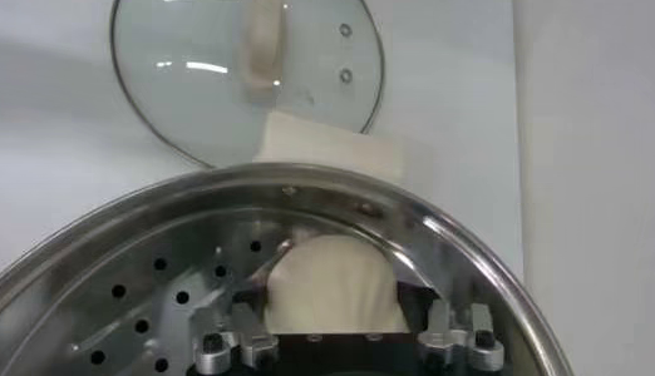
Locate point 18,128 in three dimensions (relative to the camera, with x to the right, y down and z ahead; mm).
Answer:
(-275, -53, 358)

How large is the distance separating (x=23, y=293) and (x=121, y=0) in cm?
36.4

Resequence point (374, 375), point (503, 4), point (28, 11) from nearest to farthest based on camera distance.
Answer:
point (374, 375), point (28, 11), point (503, 4)

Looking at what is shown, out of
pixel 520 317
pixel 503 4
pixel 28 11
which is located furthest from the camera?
pixel 503 4

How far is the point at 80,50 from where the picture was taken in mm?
392

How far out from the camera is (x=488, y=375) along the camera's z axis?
148 mm

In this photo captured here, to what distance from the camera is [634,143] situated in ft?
1.297

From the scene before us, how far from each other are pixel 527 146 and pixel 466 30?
163mm

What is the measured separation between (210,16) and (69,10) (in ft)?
0.440

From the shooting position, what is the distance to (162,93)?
403mm

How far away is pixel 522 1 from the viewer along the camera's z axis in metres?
0.563

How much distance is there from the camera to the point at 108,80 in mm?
391

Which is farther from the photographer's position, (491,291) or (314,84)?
(314,84)

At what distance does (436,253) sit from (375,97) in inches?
10.37

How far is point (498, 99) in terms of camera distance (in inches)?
20.22

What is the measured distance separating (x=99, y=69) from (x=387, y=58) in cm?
30.4

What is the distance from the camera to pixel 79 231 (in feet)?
0.504

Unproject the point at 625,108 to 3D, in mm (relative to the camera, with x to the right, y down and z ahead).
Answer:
(290, -77, 410)

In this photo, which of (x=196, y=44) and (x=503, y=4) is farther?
(x=503, y=4)

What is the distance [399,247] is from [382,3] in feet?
1.183

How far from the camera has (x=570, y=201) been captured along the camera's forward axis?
0.448 m

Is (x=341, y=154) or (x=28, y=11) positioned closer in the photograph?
(x=341, y=154)

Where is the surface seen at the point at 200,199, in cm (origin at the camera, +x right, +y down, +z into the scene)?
(-6.3, 0.6, 20.1)
